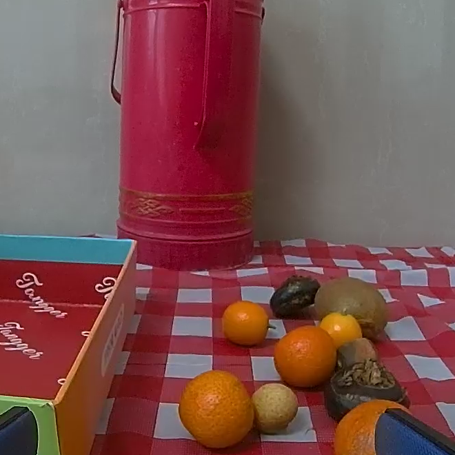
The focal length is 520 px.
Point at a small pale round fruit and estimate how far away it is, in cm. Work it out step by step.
Pixel: (275, 404)
Edges: (273, 382), (278, 431)
Size in pixels = sqrt((278 - 273)^2 + (431 - 382)^2) = 49 px
Physical size ≈ 2.6 cm
Depth = focal length * physical size / size in pixels = 520 * 2.6 / 49 = 27.6 cm
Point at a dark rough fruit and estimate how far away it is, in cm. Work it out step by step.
Pixel: (298, 292)
Edges: (277, 316), (310, 277)
Size in pixels = sqrt((310 - 277)^2 + (316 - 277)^2) = 51 px
Physical size ≈ 4.1 cm
Depth = focal length * physical size / size in pixels = 520 * 4.1 / 51 = 41.8 cm
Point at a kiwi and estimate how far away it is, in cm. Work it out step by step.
Pixel: (347, 295)
Edges: (318, 291), (387, 318)
Size in pixels = sqrt((387 - 318)^2 + (318 - 291)^2) = 74 px
Physical size ≈ 5.6 cm
Depth = focal length * physical size / size in pixels = 520 * 5.6 / 74 = 39.4 cm
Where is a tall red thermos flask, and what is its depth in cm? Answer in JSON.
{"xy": [187, 96], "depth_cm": 45.3}
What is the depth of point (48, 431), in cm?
18.3
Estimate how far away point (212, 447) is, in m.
0.245
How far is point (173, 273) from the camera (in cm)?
49.2
